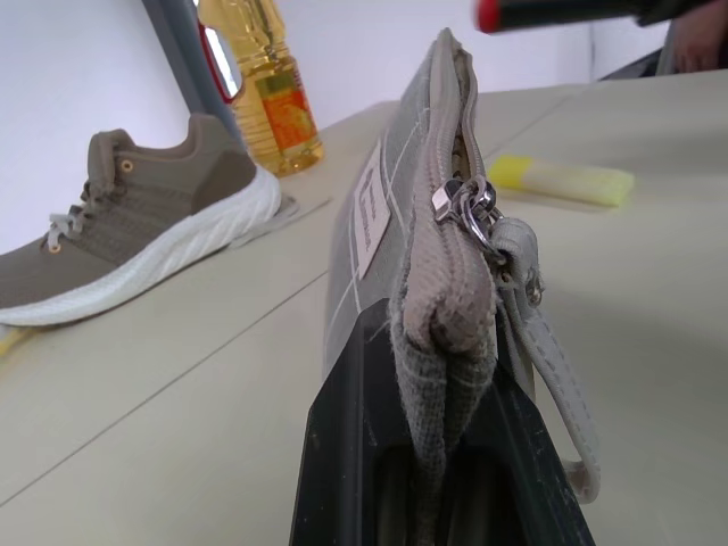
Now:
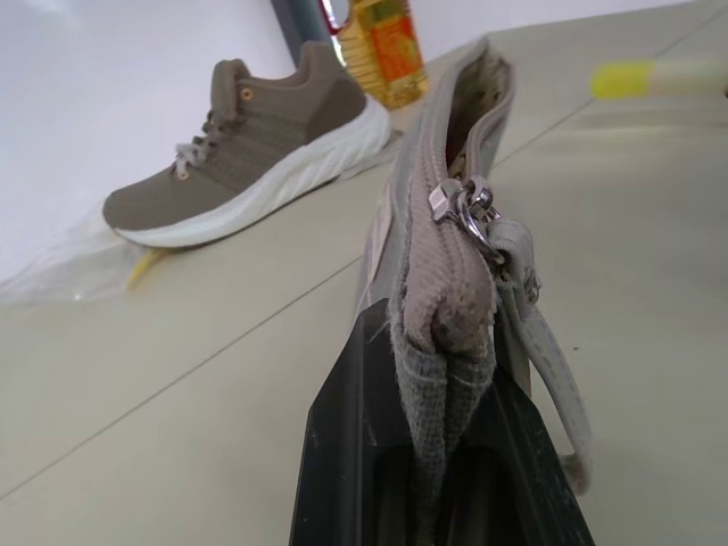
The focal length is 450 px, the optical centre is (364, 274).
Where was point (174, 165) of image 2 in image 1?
[45, 237]
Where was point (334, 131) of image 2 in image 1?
[223, 201]
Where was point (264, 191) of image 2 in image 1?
[148, 263]
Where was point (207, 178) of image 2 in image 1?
[82, 250]
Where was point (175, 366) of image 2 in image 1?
[28, 470]
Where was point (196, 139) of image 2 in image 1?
[73, 208]
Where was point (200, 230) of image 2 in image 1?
[75, 306]
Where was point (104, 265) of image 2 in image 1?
out of view
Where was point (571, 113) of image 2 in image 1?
hidden
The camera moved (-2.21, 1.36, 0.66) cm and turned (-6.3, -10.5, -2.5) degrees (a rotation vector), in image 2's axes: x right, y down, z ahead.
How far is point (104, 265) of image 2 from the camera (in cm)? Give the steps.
Same point in image 1: out of view, so can't triangulate
Depth: about 41.4 cm
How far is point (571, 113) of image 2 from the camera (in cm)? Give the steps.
Same point in image 1: hidden, so can't triangulate
Depth: about 36.9 cm
